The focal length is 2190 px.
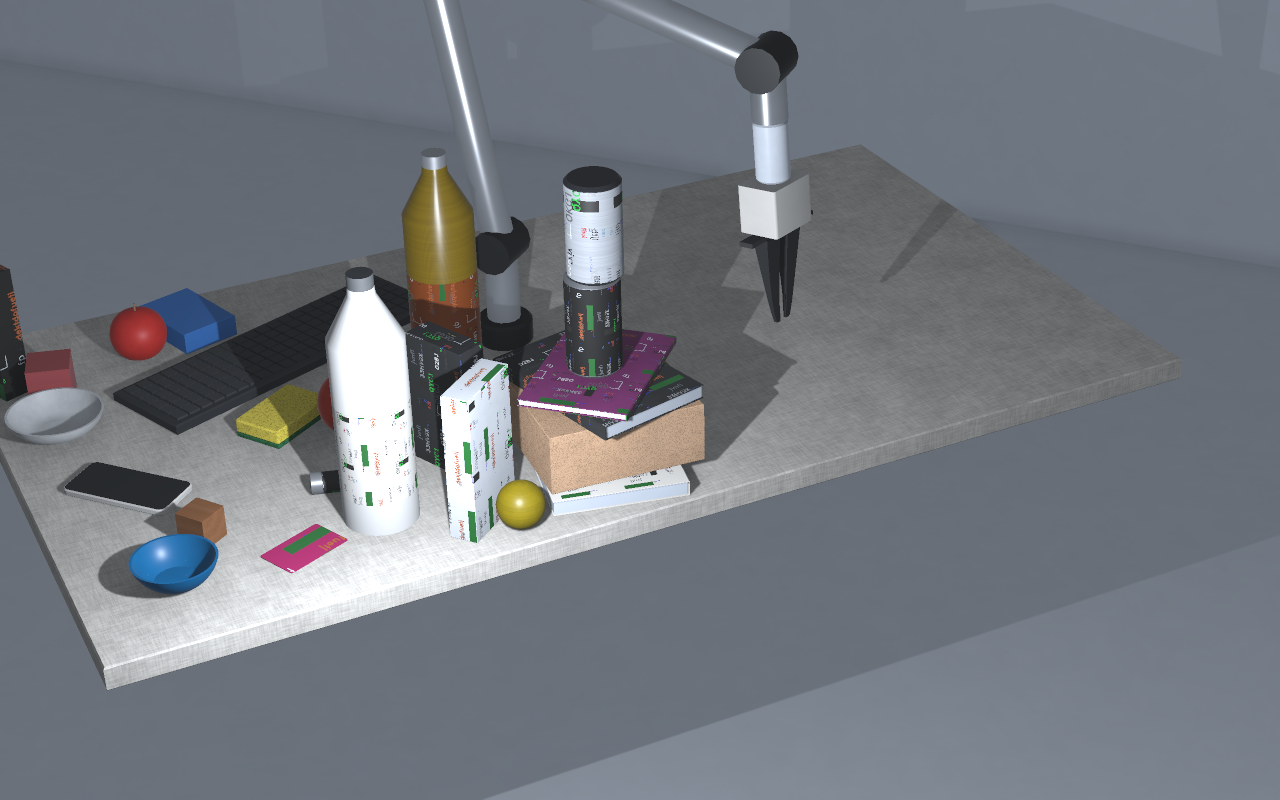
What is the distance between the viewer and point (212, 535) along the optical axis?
8.111 feet

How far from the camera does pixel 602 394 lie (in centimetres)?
251.3

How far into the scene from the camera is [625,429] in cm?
249.3

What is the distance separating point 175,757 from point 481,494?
55.42 inches

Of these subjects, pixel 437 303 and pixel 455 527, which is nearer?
pixel 455 527

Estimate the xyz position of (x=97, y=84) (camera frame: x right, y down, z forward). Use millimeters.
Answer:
(-1544, -898, 6245)

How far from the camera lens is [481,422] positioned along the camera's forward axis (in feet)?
7.933

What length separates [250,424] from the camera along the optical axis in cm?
266.4

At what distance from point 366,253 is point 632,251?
2.255m

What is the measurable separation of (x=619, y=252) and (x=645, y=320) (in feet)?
1.499

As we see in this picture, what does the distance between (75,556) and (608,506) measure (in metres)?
0.603

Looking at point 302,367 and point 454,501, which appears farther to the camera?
point 302,367

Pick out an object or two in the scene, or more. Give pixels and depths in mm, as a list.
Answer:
- ball [520,504]: 2458 mm
- sponge [280,417]: 2675 mm

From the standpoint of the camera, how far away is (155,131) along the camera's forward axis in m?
5.939

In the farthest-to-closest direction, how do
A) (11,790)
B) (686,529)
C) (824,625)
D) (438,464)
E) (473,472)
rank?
(686,529), (824,625), (11,790), (438,464), (473,472)

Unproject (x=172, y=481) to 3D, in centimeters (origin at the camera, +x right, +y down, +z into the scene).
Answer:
(-55.0, 9.6, 258.2)

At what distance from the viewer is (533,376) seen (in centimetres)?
255.3

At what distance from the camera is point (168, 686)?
3802 millimetres
